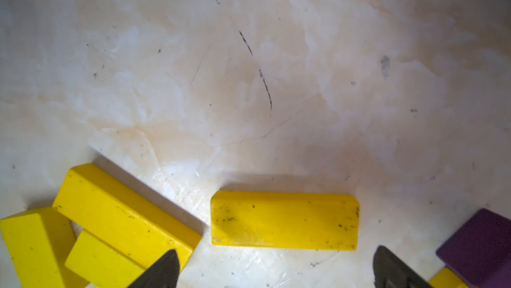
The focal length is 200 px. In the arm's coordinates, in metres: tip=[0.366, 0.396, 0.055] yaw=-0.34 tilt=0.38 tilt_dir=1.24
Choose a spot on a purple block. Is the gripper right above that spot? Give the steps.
Purple block: pixel (491, 246)
Spot straight below the gripper: (271, 234)
Gap right in the picture ≈ 0.128 m
Gap up in the picture ≈ -0.001 m
Picture right, in the arm's axes = (cos(yaw), sin(yaw)) = (cos(-0.34), sin(-0.34)) = (0.943, -0.333)
Picture up, in the arm's axes = (-sin(yaw), cos(yaw)) = (0.333, 0.943)
Move = gap right × picture right + gap up × picture up = 0.128 × (0.943, -0.333) + (-0.001) × (0.333, 0.943) = (0.120, -0.044) m
New position = tip + move = (0.366, 0.396) + (0.120, -0.044) = (0.486, 0.352) m
Length of the move = √(0.120² + (-0.044)²) = 0.128 m
Lined up (within 0.02 m)? 0.128 ≥ 0.02, so no
